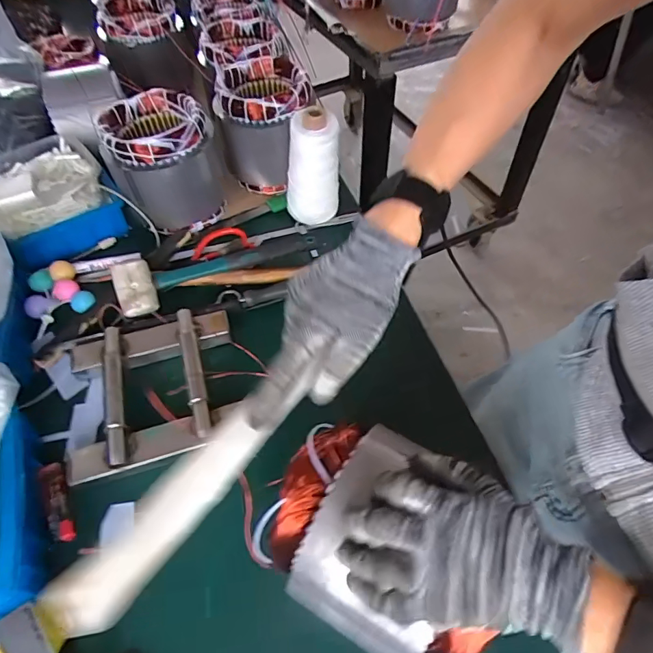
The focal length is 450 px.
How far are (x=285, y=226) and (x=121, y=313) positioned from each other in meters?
0.276

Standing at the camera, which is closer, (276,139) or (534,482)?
(534,482)

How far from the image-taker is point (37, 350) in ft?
1.895

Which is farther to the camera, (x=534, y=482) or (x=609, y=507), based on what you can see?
(x=534, y=482)

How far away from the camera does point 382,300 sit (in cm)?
33.3

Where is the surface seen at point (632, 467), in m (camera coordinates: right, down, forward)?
(0.203, 0.094, 0.300)

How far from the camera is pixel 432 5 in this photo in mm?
968

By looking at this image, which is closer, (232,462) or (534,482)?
(232,462)

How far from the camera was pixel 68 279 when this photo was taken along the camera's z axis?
62.0 centimetres

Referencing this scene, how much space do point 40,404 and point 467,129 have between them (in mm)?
542

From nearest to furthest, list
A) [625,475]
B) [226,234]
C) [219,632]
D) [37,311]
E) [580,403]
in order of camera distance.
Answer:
[625,475] < [580,403] < [219,632] < [37,311] < [226,234]

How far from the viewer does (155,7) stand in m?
0.819

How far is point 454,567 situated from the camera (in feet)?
0.918

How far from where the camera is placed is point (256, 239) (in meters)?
0.698

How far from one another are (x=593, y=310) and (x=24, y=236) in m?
0.677

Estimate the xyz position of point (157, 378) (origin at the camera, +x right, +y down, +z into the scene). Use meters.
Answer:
(-0.218, 0.068, 0.584)

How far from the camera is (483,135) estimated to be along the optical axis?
1.116 feet

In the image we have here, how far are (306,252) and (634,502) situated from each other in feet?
1.561

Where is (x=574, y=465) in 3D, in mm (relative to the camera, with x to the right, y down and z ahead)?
(184, 103, 336)

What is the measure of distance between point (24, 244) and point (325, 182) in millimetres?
418

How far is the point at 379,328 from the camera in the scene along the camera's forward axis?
1.096 ft

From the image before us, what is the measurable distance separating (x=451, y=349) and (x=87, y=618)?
50.17 inches

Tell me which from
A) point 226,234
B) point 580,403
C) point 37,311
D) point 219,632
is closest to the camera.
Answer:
point 580,403
